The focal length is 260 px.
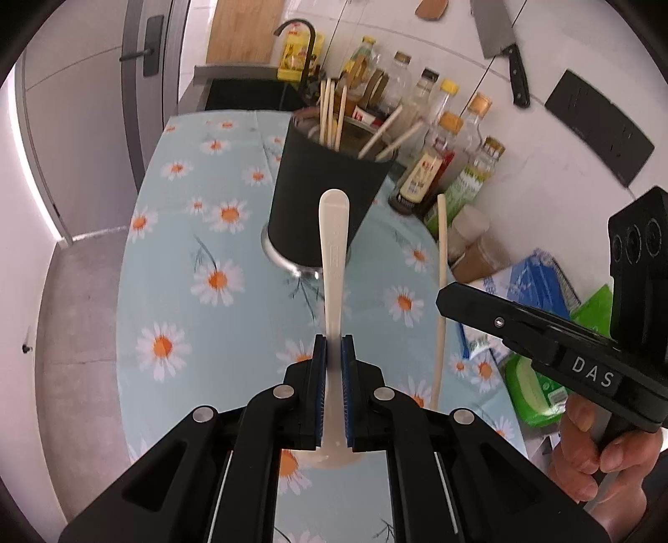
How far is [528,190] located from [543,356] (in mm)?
352

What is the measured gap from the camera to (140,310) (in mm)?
218

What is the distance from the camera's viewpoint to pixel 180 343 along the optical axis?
21.9cm

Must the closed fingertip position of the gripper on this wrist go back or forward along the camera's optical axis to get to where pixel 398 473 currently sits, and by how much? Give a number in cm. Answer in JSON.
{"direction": "back", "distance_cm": 8.3}

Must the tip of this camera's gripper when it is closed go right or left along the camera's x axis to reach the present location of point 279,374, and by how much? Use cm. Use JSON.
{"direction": "left", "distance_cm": 5.5}

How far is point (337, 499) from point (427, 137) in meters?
0.477

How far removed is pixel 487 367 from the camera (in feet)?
1.032

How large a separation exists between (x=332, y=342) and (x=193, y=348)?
17.4cm

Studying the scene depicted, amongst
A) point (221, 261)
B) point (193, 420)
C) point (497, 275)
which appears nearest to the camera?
point (193, 420)

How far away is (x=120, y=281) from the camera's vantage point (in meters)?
0.224

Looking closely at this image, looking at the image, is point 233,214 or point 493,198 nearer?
point 233,214

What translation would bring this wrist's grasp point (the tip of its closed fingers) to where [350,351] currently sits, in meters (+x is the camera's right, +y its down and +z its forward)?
(0.006, -0.004, -0.023)

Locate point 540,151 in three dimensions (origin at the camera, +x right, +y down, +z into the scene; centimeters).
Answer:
(30.8, -19.2, 26.0)

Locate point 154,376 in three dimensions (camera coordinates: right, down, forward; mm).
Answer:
(-176, 94, 191)

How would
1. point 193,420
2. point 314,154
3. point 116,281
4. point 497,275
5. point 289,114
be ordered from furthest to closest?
point 116,281
point 289,114
point 497,275
point 314,154
point 193,420

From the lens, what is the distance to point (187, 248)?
27.8 centimetres

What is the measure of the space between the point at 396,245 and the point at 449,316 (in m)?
0.269

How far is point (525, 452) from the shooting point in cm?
24.6

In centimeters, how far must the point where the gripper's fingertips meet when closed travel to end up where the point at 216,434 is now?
7.9

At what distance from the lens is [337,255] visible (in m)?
0.135

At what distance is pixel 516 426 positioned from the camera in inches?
10.61

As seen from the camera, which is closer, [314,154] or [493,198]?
[314,154]

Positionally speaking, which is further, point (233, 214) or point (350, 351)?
point (233, 214)

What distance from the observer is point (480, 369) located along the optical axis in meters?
0.309

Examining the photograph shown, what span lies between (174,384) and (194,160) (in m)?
0.368

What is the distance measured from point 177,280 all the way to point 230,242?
8.4cm

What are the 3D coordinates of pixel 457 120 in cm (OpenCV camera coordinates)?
(18.0, -23.5, 29.8)
